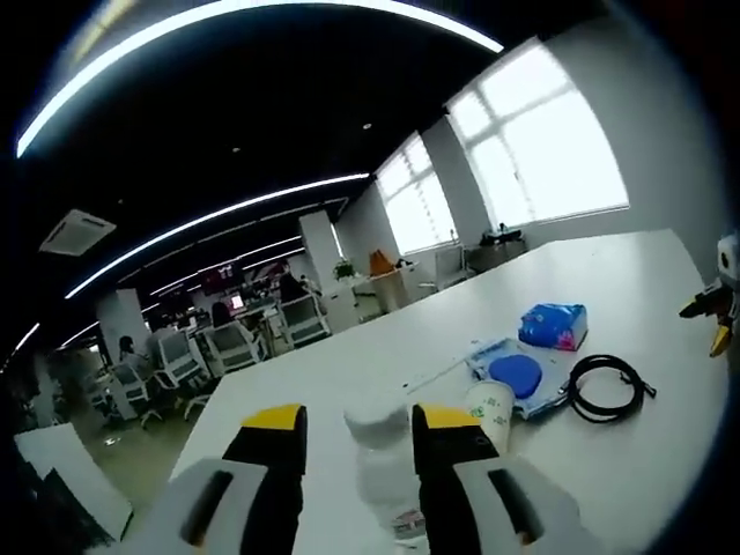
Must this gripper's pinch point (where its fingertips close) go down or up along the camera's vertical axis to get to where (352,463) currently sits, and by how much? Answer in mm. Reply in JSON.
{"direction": "down", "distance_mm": 199}

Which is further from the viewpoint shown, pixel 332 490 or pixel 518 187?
pixel 518 187

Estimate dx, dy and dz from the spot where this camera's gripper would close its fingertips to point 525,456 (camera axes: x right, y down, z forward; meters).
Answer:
(0.186, 0.144, 0.067)

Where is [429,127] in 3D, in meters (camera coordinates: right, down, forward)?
(0.868, -2.340, 2.884)

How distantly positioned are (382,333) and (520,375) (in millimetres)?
551

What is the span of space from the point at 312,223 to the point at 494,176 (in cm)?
372.0

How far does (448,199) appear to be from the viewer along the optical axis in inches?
124.22

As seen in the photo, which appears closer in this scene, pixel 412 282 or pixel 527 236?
pixel 527 236

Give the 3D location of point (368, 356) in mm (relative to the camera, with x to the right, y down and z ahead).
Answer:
(-3, 189, 675)

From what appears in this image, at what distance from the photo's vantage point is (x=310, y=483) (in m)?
0.26

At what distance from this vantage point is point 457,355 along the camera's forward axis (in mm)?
508

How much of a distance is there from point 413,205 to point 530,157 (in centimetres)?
235.6

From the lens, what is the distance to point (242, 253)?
15.960ft

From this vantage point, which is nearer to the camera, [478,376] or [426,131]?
[478,376]

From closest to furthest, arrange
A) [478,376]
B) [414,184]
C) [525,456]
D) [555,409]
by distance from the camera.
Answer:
[525,456], [555,409], [478,376], [414,184]

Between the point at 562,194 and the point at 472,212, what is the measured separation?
1310mm

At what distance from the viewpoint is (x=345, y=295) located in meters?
3.08

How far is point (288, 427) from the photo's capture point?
8.4 centimetres

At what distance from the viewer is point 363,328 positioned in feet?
3.16

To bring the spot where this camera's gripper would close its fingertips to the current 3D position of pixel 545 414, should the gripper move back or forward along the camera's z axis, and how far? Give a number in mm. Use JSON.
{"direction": "forward", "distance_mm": 111}

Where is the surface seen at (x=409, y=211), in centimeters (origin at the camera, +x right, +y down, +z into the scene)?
(71.5, -139.4, 412.2)

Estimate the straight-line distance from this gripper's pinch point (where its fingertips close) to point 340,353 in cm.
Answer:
66.8

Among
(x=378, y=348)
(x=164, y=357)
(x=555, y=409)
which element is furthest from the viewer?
(x=164, y=357)

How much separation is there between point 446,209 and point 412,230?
100.6 centimetres

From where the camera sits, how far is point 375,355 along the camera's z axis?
2.186 feet

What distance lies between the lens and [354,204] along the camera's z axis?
554.5 cm

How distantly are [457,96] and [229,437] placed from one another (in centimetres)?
360.9
